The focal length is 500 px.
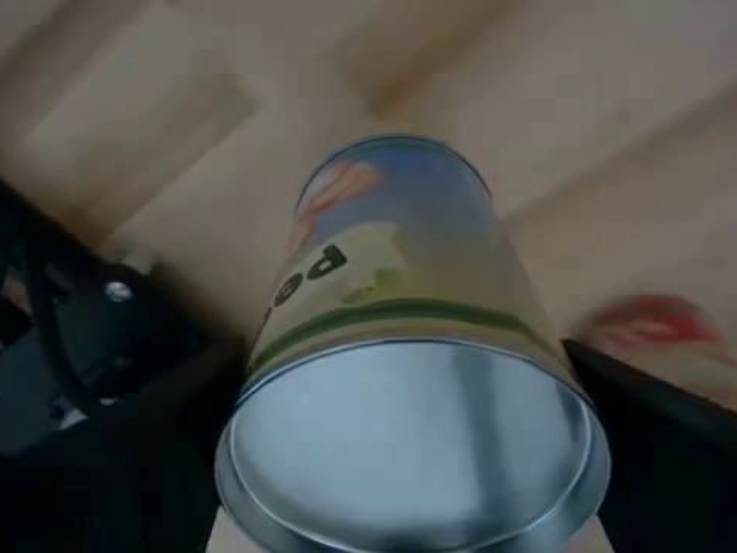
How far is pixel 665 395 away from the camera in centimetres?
7.9

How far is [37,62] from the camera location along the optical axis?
0.176 m

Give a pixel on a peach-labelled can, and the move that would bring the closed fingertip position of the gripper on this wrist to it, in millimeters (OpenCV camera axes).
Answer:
(396, 307), offset (-4, -15, -32)

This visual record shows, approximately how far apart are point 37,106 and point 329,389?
0.176 meters

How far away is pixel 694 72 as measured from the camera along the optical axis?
0.581 feet

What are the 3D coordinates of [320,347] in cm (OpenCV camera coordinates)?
(-0.7, 1.1, 7.4)

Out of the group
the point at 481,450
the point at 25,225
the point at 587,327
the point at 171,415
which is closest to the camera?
the point at 171,415

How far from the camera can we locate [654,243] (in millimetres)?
219

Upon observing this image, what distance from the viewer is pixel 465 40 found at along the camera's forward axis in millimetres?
172

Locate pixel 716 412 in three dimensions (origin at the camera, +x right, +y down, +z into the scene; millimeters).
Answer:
(52, 20, 73)

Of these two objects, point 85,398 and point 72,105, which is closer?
point 72,105

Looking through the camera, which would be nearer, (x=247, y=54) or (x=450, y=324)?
(x=450, y=324)

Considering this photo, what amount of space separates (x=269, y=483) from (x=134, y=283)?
146mm

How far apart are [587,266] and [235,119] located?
0.539ft

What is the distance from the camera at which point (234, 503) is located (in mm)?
88

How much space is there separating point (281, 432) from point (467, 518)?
0.042m

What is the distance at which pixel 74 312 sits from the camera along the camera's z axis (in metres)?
0.211

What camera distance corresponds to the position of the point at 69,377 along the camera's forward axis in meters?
0.205
